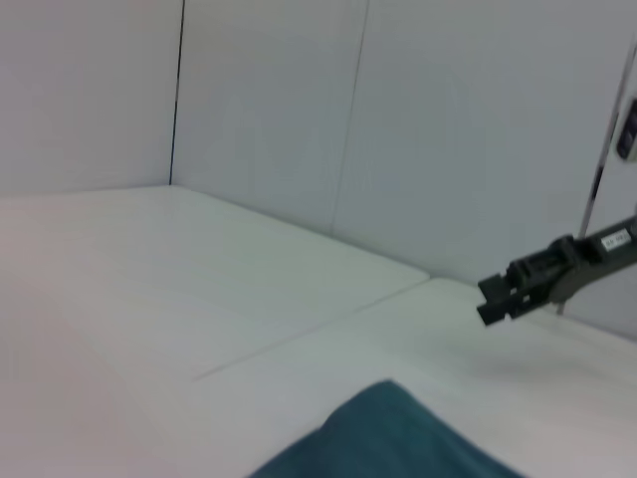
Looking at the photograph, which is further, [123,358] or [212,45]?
[212,45]

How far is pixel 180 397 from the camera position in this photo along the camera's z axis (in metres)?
0.491

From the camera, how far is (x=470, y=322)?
75.3 cm

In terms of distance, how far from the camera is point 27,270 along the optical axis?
0.691 meters

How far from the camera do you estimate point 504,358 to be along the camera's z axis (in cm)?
66.2

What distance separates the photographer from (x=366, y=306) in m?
0.748

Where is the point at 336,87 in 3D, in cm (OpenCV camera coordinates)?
(3.9, -24.9, 96.9)

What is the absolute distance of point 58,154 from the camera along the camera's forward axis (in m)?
1.005

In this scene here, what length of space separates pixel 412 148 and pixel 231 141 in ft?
1.214

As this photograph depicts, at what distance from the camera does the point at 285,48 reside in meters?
1.014

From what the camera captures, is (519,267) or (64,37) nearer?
(519,267)

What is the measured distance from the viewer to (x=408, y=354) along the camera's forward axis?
2.089 ft

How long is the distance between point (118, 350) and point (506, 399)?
1.183ft

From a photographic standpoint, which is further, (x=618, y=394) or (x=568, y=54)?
(x=568, y=54)

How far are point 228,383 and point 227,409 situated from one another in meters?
0.040

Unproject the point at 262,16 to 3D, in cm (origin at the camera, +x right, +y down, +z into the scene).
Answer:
(-8.4, -38.3, 102.9)

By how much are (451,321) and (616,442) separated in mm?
249

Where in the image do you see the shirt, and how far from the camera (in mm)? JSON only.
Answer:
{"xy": [393, 442], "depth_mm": 460}
